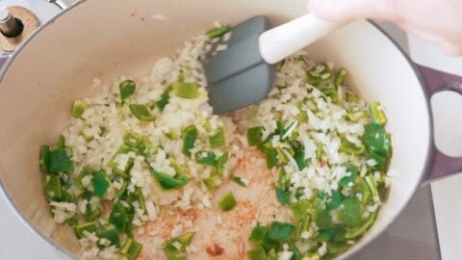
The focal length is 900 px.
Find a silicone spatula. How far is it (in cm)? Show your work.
Location: (256, 59)
Edge pixels: (209, 94), (314, 16)
Span in the image = sqrt((314 - 209)^2 + (94 - 16)^2) = 131 px
Real span ≈ 9.8 cm
Distance = focal length * real span / span in the image = 900 * 9.8 / 131 = 67.3 cm
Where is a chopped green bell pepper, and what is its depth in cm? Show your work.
Location: (170, 180)
Edge pixels: (152, 174), (188, 182)
Span in the image = sqrt((188 - 152)^2 + (182 - 174)^2) = 37 px
Real span ≈ 2.7 cm
Distance = focal length * real span / span in the image = 900 * 2.7 / 37 = 65.7 cm
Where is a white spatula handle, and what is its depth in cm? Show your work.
Location: (293, 37)
Edge pixels: (260, 51), (342, 24)
Span in the image = sqrt((342 - 260)^2 + (51 - 24)^2) = 86 px
Real span ≈ 6.0 cm
Distance = focal length * real span / span in the image = 900 * 6.0 / 86 = 62.8 cm
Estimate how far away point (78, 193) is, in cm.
66.9
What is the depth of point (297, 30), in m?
0.620
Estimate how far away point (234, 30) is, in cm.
69.5
